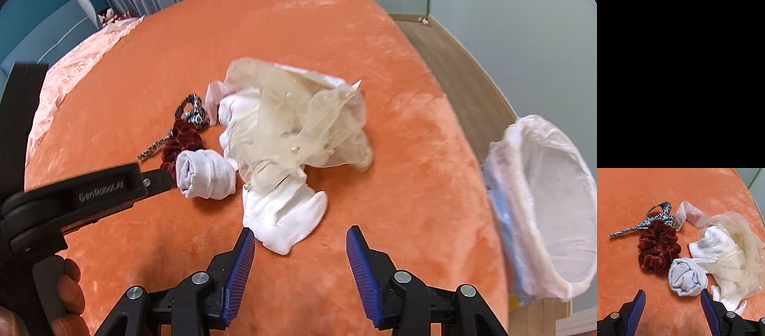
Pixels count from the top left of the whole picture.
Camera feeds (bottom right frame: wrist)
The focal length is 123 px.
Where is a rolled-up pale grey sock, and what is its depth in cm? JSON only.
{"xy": [687, 278], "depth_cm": 15.2}
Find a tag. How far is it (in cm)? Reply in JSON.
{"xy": [688, 213], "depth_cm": 23.6}
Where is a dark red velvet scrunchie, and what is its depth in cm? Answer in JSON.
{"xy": [659, 251], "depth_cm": 19.2}
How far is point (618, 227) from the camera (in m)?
0.209
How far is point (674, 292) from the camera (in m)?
0.185
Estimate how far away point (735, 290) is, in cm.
16.9
